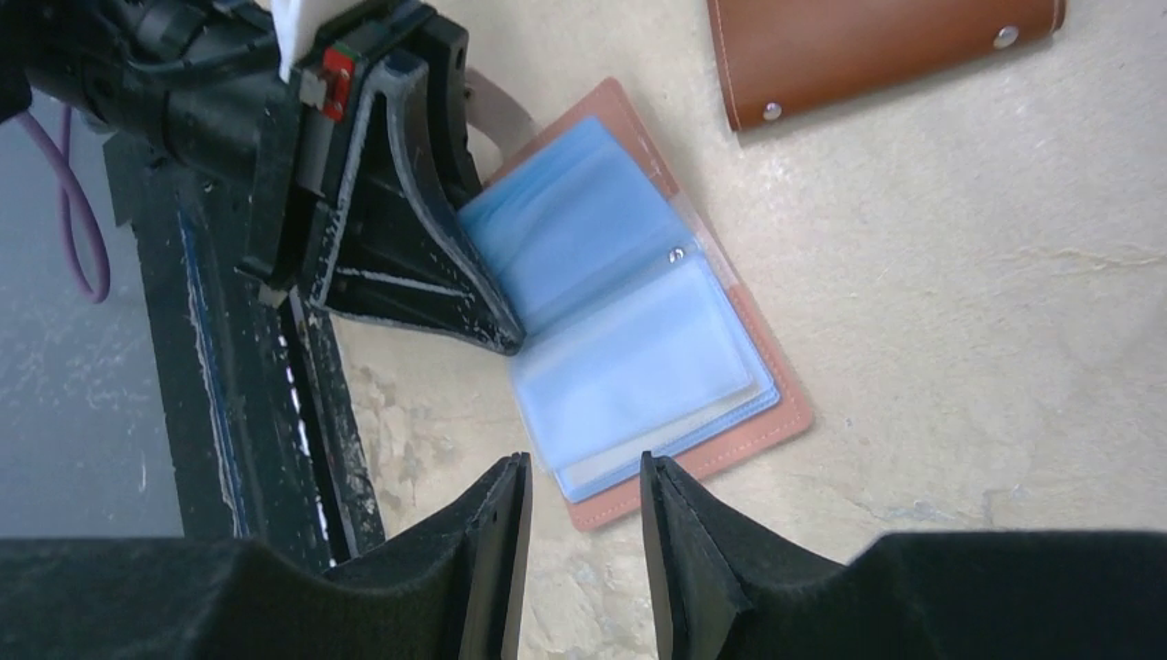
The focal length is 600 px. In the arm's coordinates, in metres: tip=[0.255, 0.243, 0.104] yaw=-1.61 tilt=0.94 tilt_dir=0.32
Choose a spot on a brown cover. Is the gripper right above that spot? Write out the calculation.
Brown cover: at (808, 51)
Where the gripper would land: (692, 454)
Error right in the picture: about 0.053 m
Error up in the picture: about 0.141 m
Picture right, in the arm's axes = (cos(yaw), sin(yaw)) = (cos(-1.61), sin(-1.61)) = (-0.039, -0.999)
Picture up, in the arm's axes = (-sin(yaw), cos(yaw)) = (0.999, -0.039)
Move = error right * picture right + error up * picture up = 0.053 * (-0.039, -0.999) + 0.141 * (0.999, -0.039) = (0.139, -0.058) m
New position = tip + move = (0.255, 0.243) + (0.139, -0.058) = (0.394, 0.185) m
Distance to move = sqrt(0.139^2 + (-0.058)^2) = 0.151 m
Lined up (within 0.02 m)? 0.151 >= 0.02, so no
